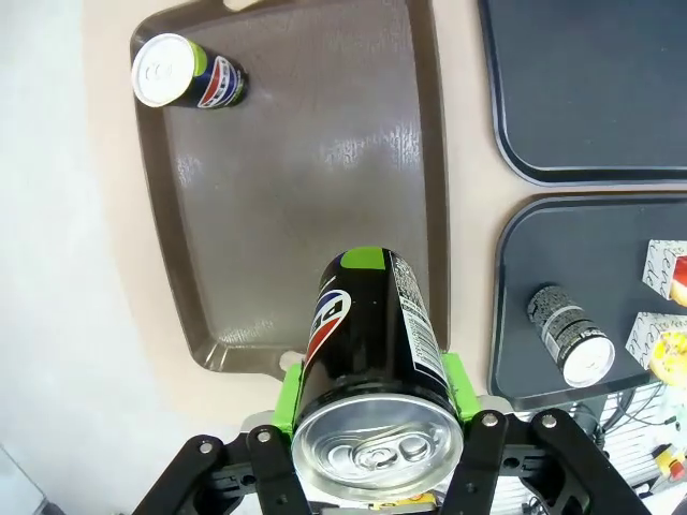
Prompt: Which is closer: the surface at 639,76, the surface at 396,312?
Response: The surface at 396,312.

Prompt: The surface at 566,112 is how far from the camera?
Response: 31.2 cm.

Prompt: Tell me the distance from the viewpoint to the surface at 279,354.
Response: 42.9 cm.

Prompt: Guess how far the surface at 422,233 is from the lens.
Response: 37.0 cm.

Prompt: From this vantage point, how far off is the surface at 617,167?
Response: 32.4 cm.

